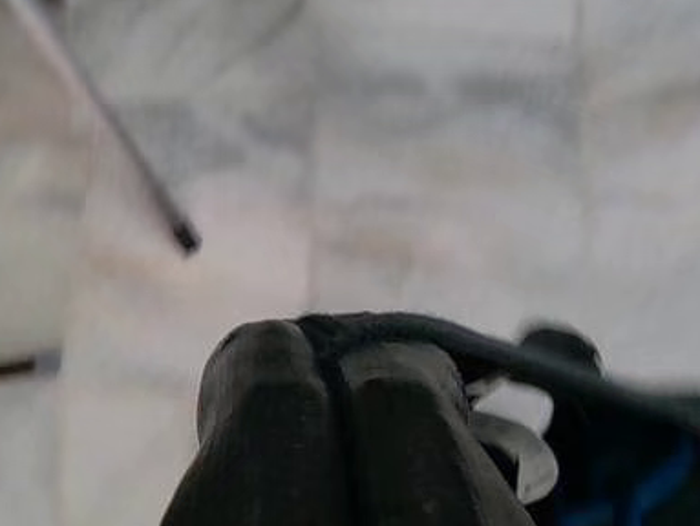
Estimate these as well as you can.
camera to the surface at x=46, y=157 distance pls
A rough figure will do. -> ~84 centimeters
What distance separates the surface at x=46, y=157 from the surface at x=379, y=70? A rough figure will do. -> ~40 centimeters
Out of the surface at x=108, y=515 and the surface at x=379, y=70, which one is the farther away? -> the surface at x=379, y=70
